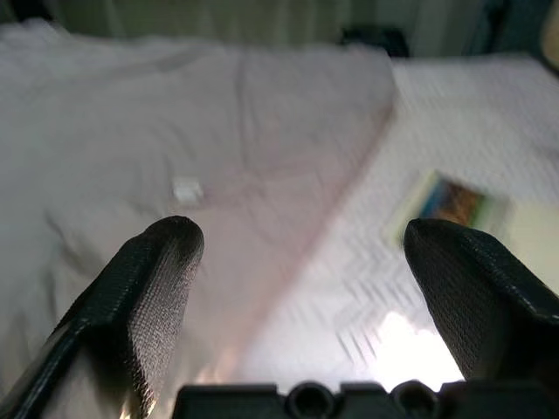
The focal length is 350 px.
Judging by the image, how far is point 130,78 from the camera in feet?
3.115

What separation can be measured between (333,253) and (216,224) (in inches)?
6.44

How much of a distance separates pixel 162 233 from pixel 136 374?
0.108 ft

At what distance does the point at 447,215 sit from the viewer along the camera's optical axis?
1.764 ft

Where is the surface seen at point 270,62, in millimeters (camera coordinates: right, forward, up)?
(-21, 1017, 423)

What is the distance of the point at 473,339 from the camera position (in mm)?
73

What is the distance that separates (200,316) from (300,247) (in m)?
0.157

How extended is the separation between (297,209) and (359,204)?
4.44 inches

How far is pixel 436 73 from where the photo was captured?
3.159ft

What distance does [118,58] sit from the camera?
1.050 m

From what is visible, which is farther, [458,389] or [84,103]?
[84,103]

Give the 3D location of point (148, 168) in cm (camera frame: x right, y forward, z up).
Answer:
(-23.3, 64.1, 7.4)

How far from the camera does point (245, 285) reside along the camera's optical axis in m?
0.409

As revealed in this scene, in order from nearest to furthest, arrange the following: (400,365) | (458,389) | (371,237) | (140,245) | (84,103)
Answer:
(458,389), (140,245), (400,365), (371,237), (84,103)

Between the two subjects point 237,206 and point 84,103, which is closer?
point 237,206

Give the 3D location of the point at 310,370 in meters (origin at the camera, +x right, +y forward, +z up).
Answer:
(0.036, 0.384, -0.175)

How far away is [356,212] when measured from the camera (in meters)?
0.549

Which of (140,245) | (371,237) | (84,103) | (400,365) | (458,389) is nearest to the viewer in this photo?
(458,389)

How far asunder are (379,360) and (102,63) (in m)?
1.065

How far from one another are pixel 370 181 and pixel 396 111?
11.76 inches

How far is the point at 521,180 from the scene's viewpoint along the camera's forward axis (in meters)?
0.596

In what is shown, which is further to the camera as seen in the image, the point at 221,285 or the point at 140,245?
the point at 221,285

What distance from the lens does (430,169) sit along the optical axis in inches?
24.84
